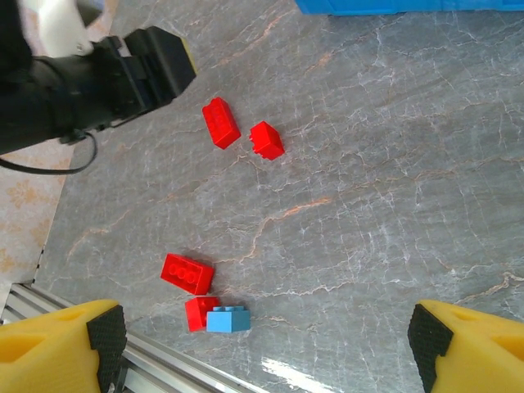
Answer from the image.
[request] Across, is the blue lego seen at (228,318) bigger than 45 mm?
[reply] no
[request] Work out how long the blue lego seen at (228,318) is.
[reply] ~4 cm
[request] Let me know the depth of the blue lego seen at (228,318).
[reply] ~31 cm
